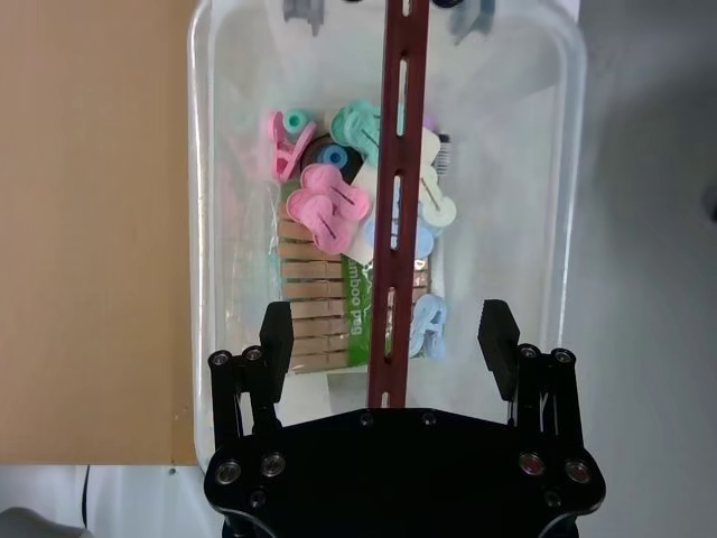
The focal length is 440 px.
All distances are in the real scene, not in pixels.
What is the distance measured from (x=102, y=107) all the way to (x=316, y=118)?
0.624 ft

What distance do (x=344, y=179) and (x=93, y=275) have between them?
24.8 centimetres

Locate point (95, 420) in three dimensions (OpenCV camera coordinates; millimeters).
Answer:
(-245, 142, 410)

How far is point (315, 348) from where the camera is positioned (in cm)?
35.8

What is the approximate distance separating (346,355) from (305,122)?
7.40 inches

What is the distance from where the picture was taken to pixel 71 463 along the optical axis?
1.353 ft

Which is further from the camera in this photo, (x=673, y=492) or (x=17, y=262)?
(x=673, y=492)

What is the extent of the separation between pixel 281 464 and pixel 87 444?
1.310 feet

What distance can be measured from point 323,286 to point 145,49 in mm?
253

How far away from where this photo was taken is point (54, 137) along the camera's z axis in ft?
1.225

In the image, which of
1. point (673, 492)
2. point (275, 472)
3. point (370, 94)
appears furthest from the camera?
point (673, 492)

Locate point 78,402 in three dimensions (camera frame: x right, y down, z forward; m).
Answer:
(-0.259, 0.124, 0.406)

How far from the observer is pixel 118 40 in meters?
0.366

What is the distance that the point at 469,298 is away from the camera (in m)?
0.372

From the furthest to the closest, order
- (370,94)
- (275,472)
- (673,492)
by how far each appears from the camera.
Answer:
(673,492)
(370,94)
(275,472)

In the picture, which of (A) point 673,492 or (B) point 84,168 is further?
(A) point 673,492

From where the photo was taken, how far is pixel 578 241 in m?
1.112

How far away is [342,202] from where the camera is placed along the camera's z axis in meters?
0.322

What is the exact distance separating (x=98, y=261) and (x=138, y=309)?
0.055 m

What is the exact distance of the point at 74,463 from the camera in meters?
0.413

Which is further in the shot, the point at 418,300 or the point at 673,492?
the point at 673,492

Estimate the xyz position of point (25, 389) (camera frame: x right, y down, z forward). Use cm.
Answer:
(-30.5, 11.0, 40.0)

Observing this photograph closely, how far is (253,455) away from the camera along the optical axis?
0.113 m
